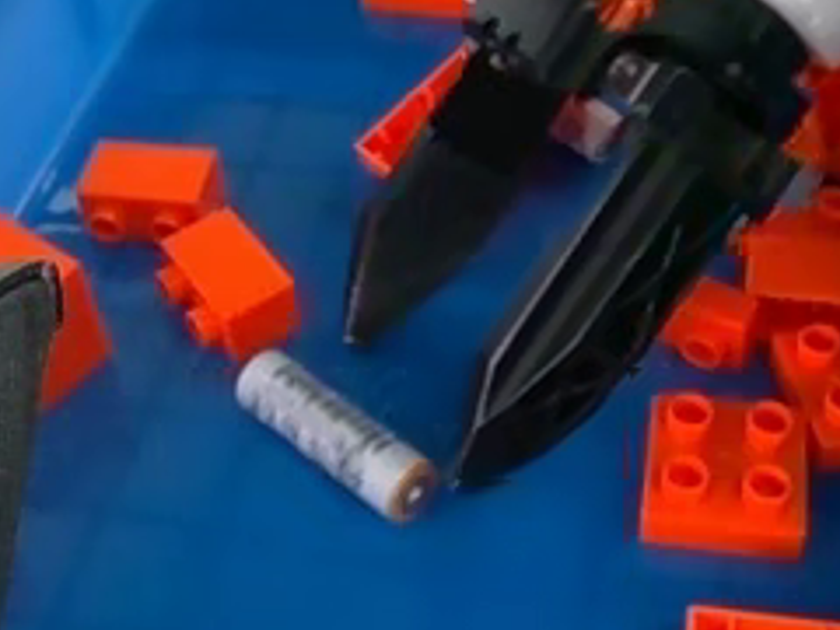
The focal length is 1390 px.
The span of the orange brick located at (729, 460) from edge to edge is 2.9 cm.
